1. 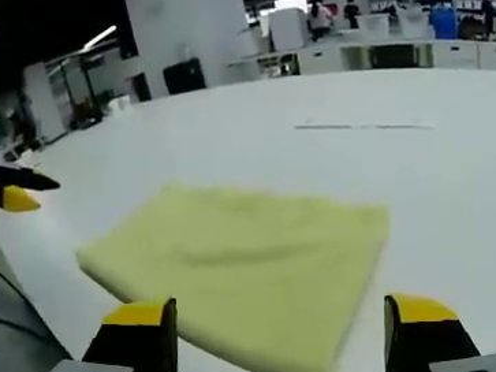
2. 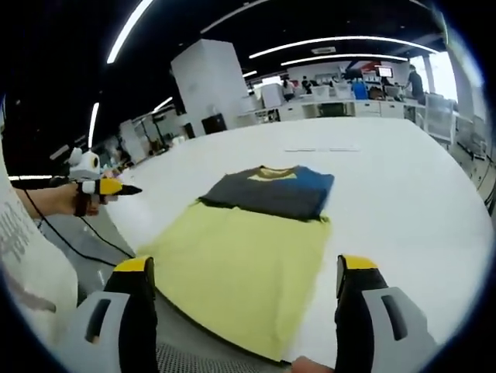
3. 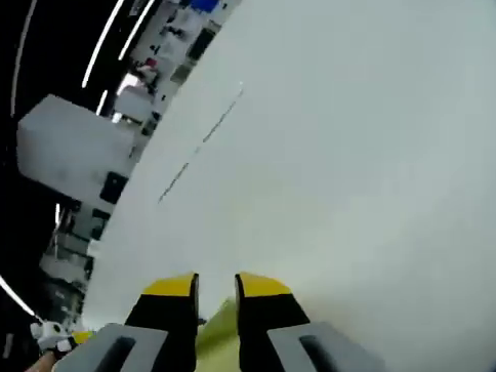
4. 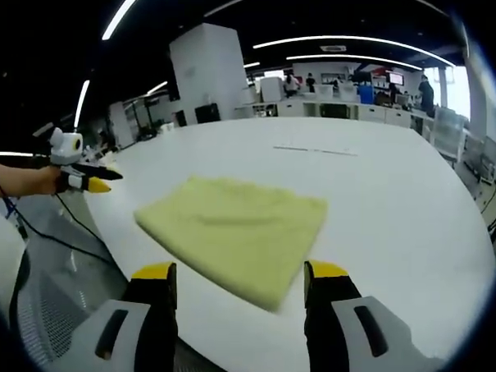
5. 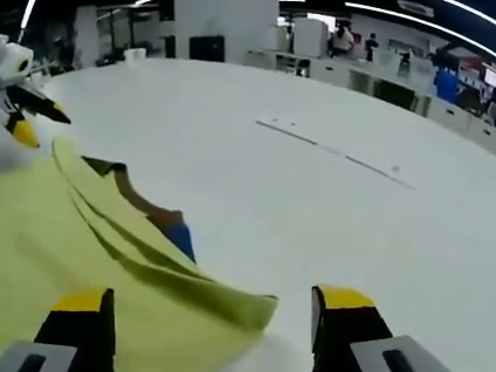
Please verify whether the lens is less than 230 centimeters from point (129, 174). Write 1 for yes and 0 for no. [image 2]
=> 1
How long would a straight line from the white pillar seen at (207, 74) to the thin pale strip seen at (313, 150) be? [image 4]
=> 294.1 centimeters
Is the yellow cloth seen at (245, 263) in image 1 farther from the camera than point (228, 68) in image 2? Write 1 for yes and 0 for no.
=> 0
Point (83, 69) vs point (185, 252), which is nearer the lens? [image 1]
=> point (185, 252)
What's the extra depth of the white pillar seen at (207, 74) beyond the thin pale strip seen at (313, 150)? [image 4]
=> 206.3 centimeters
